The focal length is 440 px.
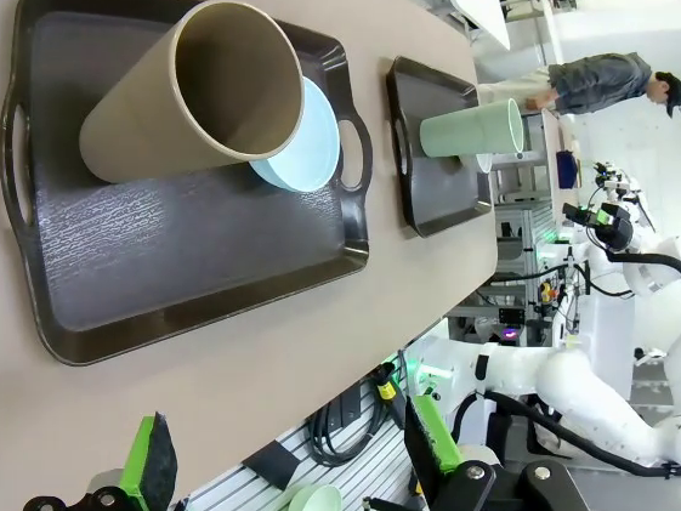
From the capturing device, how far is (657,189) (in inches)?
142.37

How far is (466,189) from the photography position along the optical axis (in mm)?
888

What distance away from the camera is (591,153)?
400.1cm

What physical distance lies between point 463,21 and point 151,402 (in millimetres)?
4207

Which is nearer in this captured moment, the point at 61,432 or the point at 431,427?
the point at 431,427

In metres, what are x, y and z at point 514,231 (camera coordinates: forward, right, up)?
(2.349, 0.976, 0.139)

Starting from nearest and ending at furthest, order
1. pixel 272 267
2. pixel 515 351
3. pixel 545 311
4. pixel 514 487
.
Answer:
1. pixel 514 487
2. pixel 272 267
3. pixel 515 351
4. pixel 545 311

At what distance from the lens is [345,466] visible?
0.789m

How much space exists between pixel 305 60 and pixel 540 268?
6.802ft

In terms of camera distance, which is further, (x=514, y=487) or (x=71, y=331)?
(x=71, y=331)

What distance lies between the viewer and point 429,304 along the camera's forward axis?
744 millimetres

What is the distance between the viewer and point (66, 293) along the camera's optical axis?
27.2cm

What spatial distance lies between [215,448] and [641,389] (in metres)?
5.364

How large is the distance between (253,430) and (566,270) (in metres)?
2.499

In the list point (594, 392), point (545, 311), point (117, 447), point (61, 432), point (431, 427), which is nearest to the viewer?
point (431, 427)

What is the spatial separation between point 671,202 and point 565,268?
237.2cm

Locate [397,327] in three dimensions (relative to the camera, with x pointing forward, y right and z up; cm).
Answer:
(65.3, 8.6, -10.7)

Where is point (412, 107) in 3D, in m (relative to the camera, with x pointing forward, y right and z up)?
(0.698, 0.120, 0.245)

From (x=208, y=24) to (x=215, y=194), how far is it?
0.625 feet

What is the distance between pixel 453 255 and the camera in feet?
2.723

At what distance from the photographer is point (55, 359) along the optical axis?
0.867 ft

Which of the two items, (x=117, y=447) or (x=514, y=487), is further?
(x=117, y=447)

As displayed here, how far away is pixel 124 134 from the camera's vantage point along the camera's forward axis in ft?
0.725
